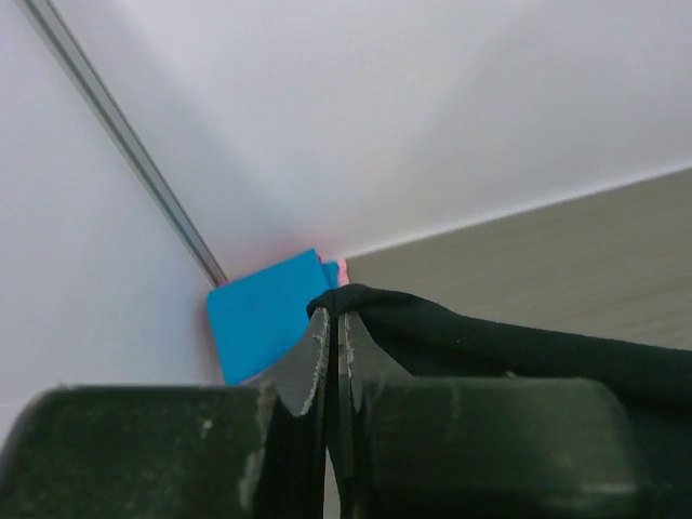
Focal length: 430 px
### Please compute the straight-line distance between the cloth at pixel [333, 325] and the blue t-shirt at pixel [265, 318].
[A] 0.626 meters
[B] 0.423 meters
[A] 0.626 meters

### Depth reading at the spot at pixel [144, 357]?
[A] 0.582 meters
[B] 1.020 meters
[A] 0.582 meters

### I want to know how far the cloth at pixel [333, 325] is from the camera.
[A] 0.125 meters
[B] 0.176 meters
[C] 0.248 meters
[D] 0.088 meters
[A] 0.125 meters

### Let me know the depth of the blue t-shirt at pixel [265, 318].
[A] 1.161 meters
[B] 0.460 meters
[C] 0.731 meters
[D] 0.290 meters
[C] 0.731 meters

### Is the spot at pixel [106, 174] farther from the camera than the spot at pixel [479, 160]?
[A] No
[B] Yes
[A] No

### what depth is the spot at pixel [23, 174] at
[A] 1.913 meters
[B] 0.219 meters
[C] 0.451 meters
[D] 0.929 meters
[C] 0.451 meters

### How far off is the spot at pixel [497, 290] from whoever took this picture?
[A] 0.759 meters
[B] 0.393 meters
[A] 0.759 meters

